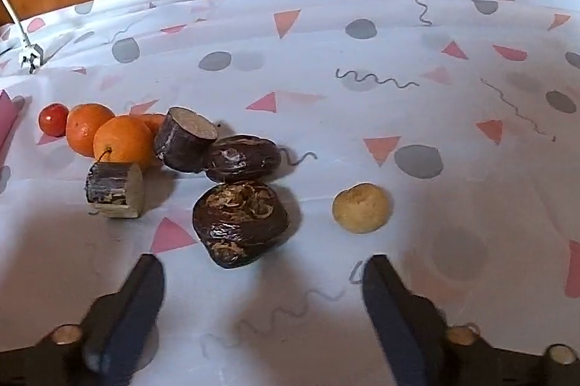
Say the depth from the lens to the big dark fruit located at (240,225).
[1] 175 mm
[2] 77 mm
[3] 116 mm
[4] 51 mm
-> 1
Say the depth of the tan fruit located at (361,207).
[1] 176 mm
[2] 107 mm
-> 1
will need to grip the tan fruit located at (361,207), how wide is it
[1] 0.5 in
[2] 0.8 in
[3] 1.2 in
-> 3
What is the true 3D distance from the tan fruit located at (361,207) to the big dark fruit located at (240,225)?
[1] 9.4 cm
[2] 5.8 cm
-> 2
